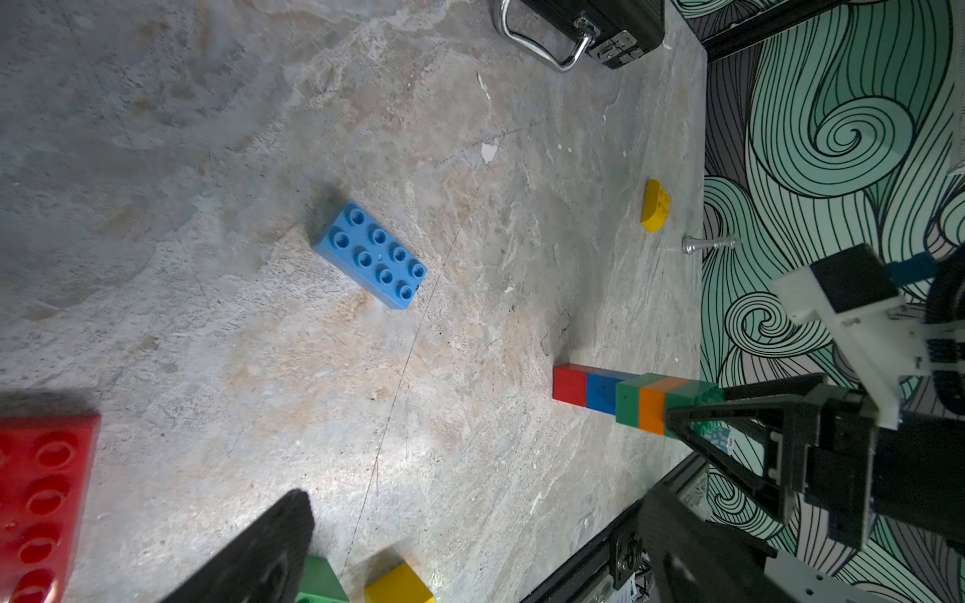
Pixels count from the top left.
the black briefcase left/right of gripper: right
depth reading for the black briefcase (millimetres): 337
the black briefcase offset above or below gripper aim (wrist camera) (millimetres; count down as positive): -167
